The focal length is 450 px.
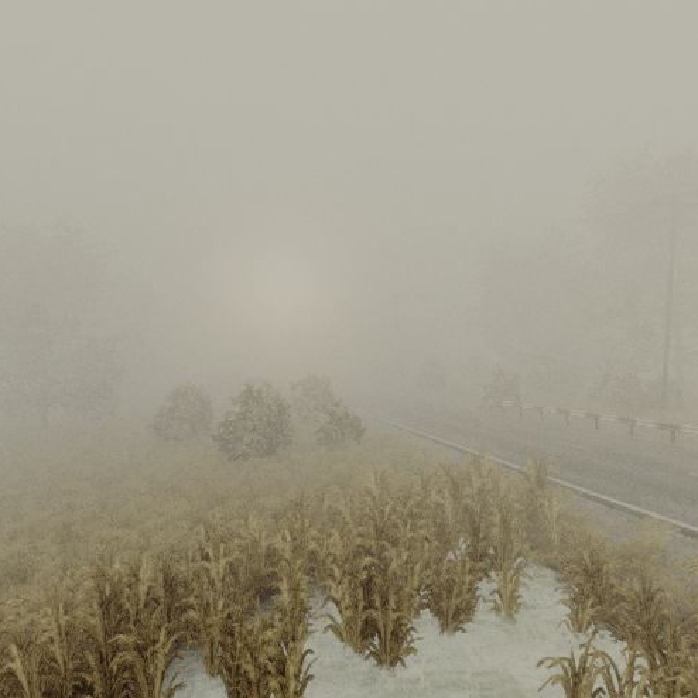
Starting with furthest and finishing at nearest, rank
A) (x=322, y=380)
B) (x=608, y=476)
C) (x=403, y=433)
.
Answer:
1. (x=322, y=380)
2. (x=403, y=433)
3. (x=608, y=476)

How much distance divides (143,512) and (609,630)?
13.3 meters

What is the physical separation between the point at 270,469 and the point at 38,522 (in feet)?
27.4

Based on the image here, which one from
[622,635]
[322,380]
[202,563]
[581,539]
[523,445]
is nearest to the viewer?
[622,635]

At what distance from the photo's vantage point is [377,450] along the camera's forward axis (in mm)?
22541

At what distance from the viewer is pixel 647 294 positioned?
106 feet

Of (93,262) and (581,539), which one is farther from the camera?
(93,262)

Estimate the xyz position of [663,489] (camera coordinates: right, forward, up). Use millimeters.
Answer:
(9258, 13464, -4208)

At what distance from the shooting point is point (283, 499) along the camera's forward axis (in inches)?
566

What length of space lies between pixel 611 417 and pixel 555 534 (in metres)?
14.0

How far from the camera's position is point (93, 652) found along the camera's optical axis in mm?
7717

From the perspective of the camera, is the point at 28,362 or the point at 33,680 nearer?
the point at 33,680

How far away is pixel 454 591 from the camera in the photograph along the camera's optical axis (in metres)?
7.98

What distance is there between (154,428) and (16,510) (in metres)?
13.0

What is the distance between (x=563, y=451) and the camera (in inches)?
732

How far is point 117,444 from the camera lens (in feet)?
92.0

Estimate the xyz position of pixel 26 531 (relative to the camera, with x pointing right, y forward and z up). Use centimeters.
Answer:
(-987, 1317, -563)

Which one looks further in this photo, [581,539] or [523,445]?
[523,445]

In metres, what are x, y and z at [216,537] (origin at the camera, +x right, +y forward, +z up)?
(-2.81, 9.29, -4.04)
